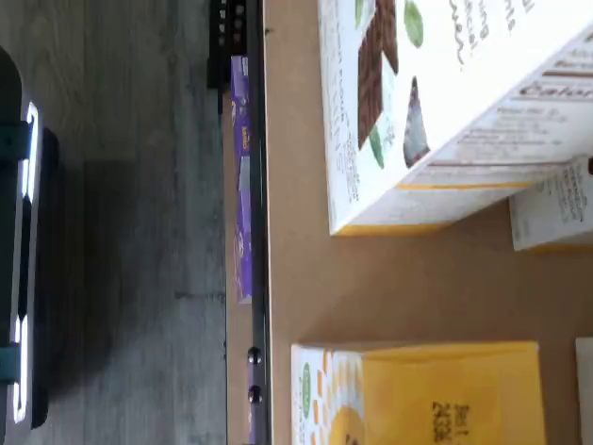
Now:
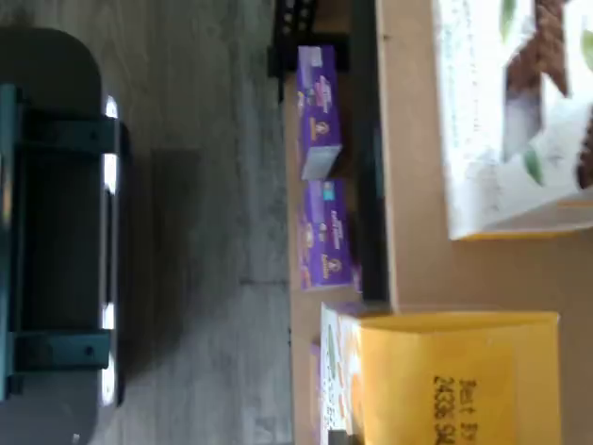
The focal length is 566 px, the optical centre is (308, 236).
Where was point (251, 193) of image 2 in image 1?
[188, 205]
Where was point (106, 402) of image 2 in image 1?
[17, 419]
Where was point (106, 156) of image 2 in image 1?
[24, 163]
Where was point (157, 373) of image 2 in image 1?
[86, 391]
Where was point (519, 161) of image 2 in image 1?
[368, 146]
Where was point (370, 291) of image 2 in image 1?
[260, 290]
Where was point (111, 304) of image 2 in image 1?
[26, 318]
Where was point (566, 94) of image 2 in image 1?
[395, 70]
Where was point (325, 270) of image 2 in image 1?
hidden
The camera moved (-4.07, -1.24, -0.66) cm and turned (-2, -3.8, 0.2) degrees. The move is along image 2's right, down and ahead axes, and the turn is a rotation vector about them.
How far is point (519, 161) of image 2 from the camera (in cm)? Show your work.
Same point in image 1: (368, 146)
Lens distortion: small
Without the rotation = (368, 146) rotated by (2, 3.8, -0.2) degrees = (406, 124)
Shift in x = 406 − 519 = -113 px
Pixels from centre = 406 − 308 = 98 px
Depth = (focal length × move right − pixels from centre × move ahead) ÷ shift = (566 × (-4.07) − 98 × (-0.66)) ÷ (-113) = (-2303.62 − (-64.68)) ÷ (-113) = -2238.94 ÷ (-113) = 19.8 cm
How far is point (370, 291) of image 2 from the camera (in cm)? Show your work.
Same point in image 1: (260, 290)
Lens distortion: small
Without the rotation = (260, 290) rotated by (2, 3.8, -0.2) degrees = (298, 270)
Shift in x = 298 − 370 = -72 px
Pixels from centre = 298 − 308 = -10 px
Depth = (focal length × move right − pixels from centre × move ahead) ÷ shift = (566 × (-4.07) − (-10) × (-0.66)) ÷ (-72) = (-2303.62 − 6.6) ÷ (-72) = -2310.22 ÷ (-72) = 32.1 cm
